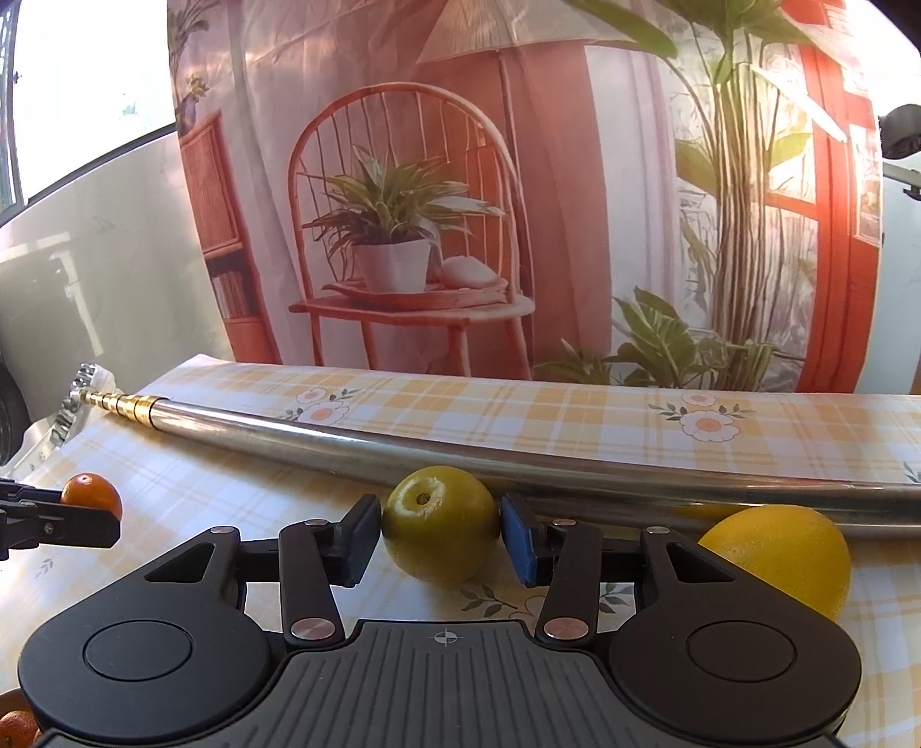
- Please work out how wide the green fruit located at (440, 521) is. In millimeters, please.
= 39
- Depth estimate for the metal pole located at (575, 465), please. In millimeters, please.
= 178
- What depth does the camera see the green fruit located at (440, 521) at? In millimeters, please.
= 131
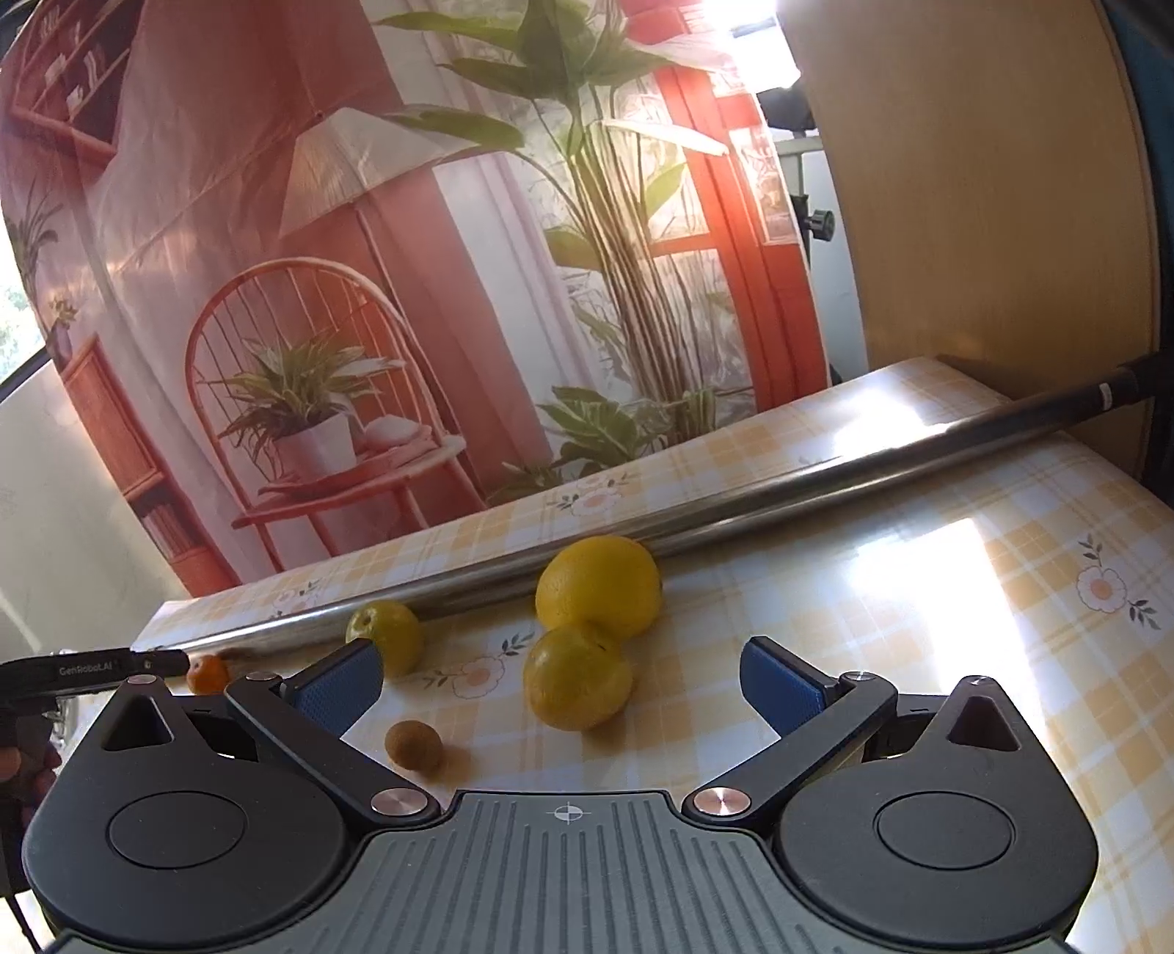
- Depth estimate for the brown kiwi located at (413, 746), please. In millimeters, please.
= 235
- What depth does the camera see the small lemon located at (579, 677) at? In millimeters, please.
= 213
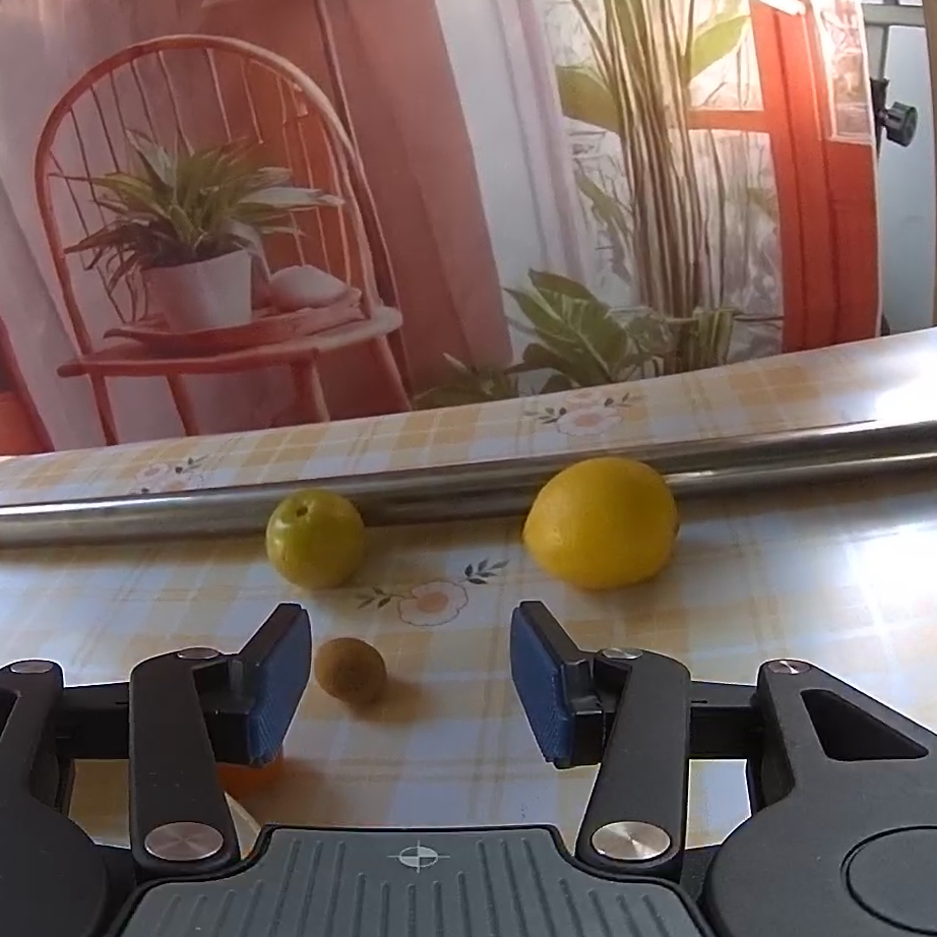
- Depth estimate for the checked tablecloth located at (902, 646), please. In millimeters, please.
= 234
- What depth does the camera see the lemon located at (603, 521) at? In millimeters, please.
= 285
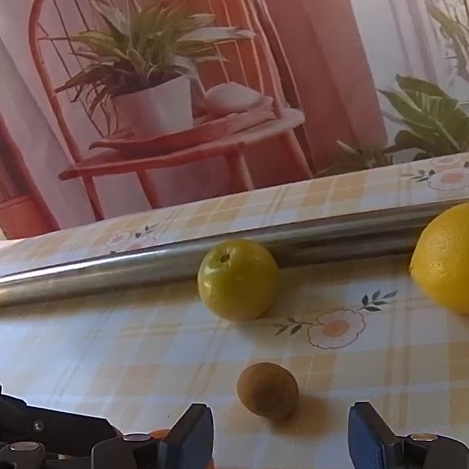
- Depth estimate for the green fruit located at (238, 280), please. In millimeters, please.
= 280
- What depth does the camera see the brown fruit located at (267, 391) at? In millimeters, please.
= 227
